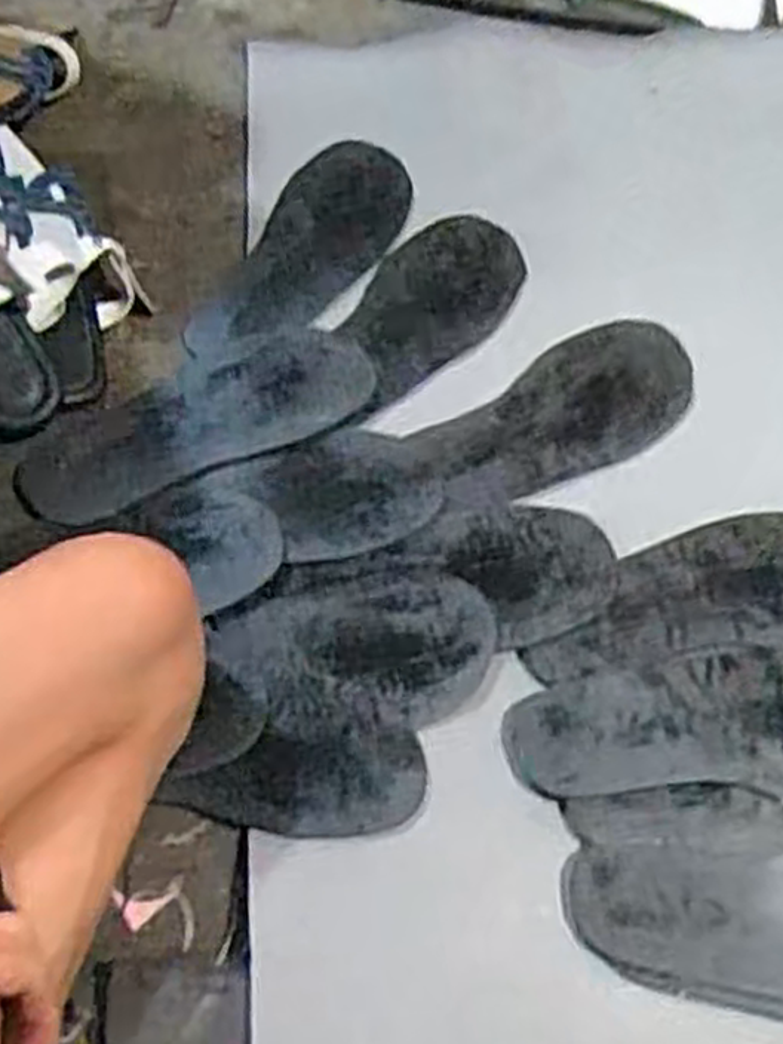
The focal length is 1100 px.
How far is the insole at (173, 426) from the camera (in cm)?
78.8
